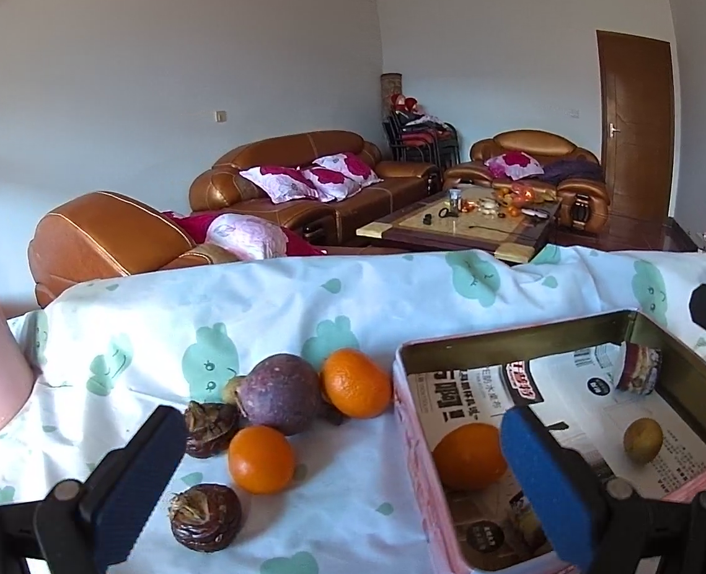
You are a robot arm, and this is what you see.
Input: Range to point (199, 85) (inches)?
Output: 91.2 inches.
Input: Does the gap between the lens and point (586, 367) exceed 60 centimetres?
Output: No.
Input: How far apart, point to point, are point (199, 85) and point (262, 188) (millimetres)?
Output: 988 millimetres.
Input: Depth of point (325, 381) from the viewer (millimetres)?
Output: 219 millimetres.
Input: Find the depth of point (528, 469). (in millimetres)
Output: 84 millimetres.
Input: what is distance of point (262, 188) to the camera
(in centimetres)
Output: 234.5 centimetres.
